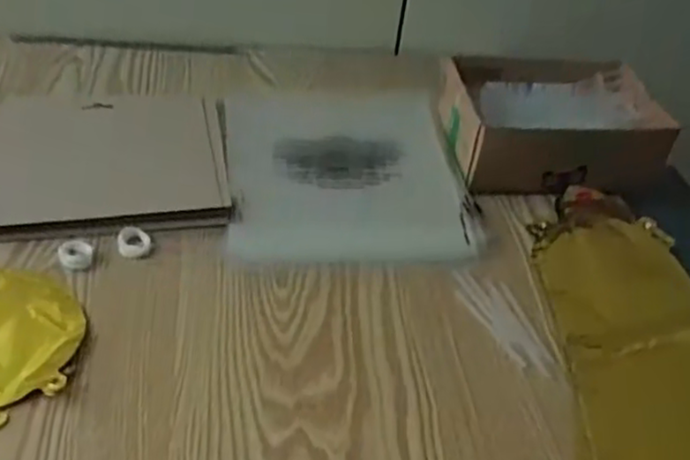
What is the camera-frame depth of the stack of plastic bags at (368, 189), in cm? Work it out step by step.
Edge pixels: (226, 236), (482, 233)
Physical size parallel to the image plane ≈ 23.4 cm
Size in the image = √((482 - 226)² + (236 - 233)²) = 256 px
Focal length ≈ 700 px
Depth = focal length · physical size / size in the image = 700 · 23.4 / 256 = 64.0 cm
